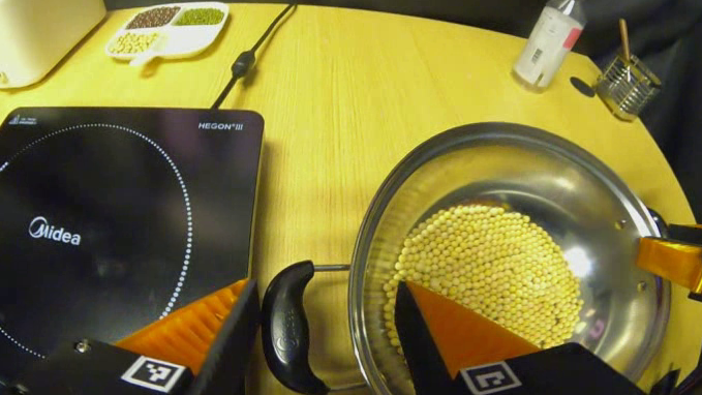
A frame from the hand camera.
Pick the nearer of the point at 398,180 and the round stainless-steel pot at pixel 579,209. point at 398,180
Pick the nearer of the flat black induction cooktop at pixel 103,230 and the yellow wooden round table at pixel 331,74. flat black induction cooktop
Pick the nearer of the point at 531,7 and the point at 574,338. point at 574,338
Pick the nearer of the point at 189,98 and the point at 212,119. point at 212,119
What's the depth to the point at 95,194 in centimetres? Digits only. 17
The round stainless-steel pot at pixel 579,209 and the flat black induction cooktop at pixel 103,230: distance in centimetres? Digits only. 34
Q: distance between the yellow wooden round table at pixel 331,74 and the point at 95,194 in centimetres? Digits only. 27
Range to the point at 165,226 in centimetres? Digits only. 18
